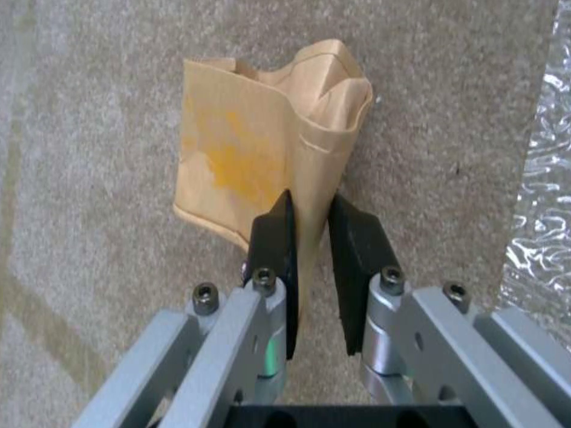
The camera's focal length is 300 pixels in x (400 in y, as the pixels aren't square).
camera to pixel (310, 367) longer than camera to pixel (559, 87)? Reply YES or NO.
YES
Estimate the camera's range to pixel (508, 235). (in inches)
5.8
is pixel (483, 159) behind pixel (164, 235) depth-wise
Reply YES or NO.
NO
how far away is pixel (407, 17) from pixel (310, 367)
(in inches)
6.7
camera to pixel (435, 183) distance pls
(in inches)
6.4
How far back from the lens is pixel (407, 17) in inches?
6.7
